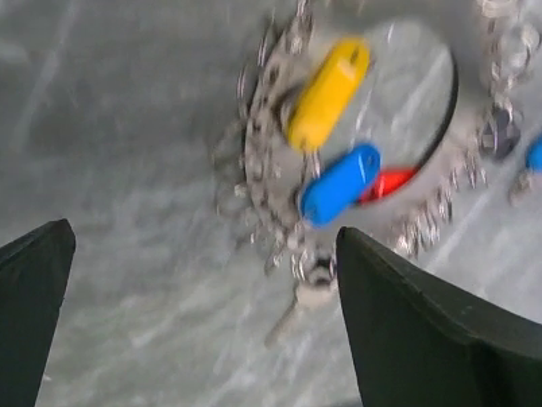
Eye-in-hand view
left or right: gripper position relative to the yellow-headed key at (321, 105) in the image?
left
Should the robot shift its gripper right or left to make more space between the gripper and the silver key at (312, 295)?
left
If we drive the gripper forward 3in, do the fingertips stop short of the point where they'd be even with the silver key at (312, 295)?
no
